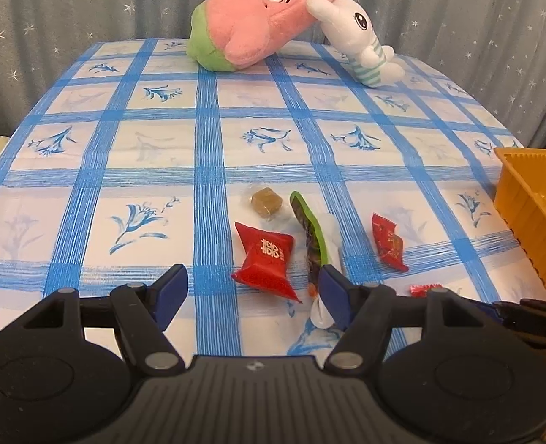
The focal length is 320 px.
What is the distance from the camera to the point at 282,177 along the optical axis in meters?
0.292

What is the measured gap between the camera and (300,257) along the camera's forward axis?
0.783ft

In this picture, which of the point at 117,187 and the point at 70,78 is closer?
the point at 117,187

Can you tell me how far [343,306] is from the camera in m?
0.108

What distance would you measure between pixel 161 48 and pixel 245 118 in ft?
0.954

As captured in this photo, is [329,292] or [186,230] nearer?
[329,292]

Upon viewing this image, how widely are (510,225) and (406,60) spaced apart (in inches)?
20.14

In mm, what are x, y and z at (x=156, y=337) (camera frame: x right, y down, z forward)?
(-27, 28, 69)

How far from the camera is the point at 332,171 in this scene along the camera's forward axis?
0.310m

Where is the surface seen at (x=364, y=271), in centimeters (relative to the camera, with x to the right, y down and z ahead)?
(7.1, 3.9, 23.8)

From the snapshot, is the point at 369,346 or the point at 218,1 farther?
the point at 218,1

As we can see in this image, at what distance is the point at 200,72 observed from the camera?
42.5 centimetres

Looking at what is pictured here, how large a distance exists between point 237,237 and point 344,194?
11.3 centimetres

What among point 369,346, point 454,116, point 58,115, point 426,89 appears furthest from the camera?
point 426,89

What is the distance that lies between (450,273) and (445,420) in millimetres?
239

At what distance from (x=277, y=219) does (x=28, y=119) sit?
13.42 inches

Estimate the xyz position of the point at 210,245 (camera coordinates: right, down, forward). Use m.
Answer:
(-0.047, 0.018, 0.234)

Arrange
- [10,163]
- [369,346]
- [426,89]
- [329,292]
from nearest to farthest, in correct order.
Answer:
1. [369,346]
2. [329,292]
3. [10,163]
4. [426,89]

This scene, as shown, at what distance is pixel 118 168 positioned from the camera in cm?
27.0

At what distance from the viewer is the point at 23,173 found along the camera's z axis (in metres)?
0.242

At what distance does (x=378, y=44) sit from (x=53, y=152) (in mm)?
480

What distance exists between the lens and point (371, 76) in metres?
0.441

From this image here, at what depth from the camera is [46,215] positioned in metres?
0.220
